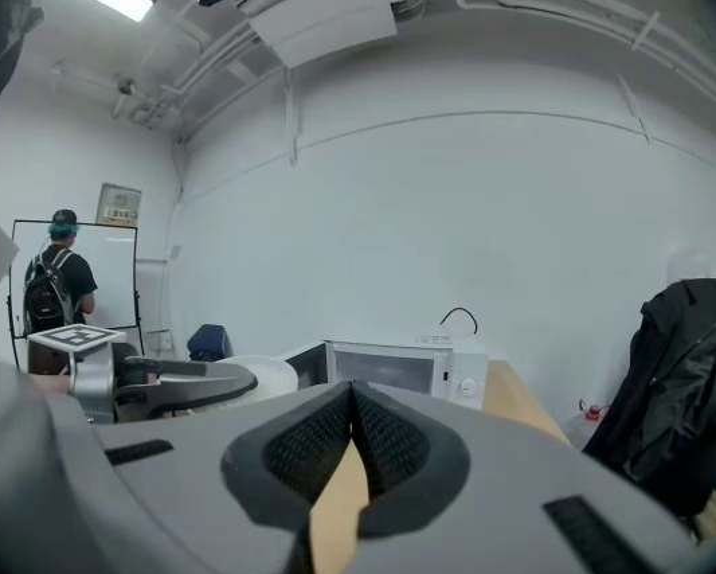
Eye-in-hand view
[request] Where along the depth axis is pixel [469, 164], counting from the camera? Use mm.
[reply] About 870 mm.
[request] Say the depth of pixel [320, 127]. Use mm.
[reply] It's roughly 1125 mm from the lens.
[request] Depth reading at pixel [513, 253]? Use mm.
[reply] About 830 mm from the camera.
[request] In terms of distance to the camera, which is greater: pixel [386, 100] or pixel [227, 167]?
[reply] Pixel [227, 167] is the more distant one.
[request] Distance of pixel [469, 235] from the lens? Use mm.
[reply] Pixel [469, 235] sits about 896 mm away.
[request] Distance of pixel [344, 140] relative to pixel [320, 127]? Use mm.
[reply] The distance is about 247 mm.
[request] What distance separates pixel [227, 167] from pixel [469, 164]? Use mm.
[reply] roughly 1838 mm
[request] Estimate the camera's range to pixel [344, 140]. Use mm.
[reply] 1074 mm, roughly.
